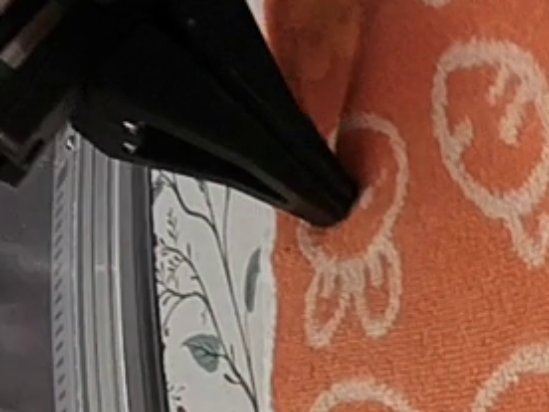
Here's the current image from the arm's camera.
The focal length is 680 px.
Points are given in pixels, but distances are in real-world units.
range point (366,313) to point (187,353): 127 millimeters
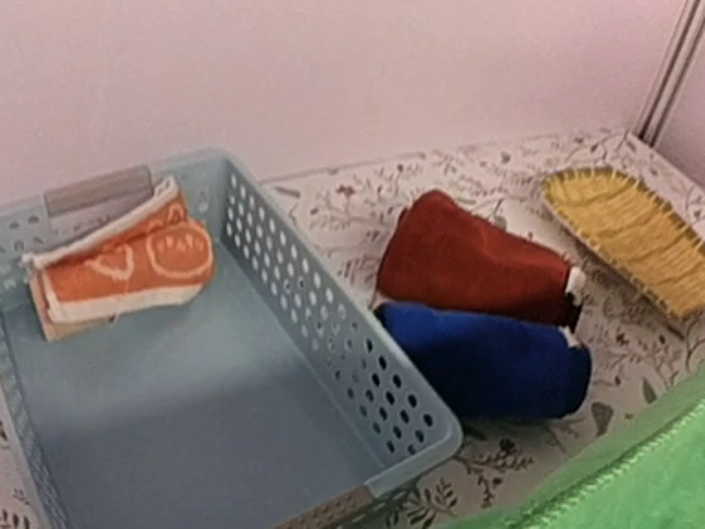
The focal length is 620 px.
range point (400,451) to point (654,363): 272 millimeters
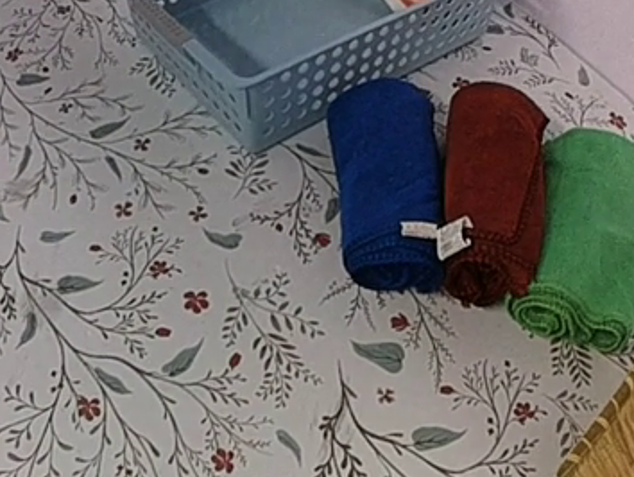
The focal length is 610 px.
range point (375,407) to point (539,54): 375 millimeters
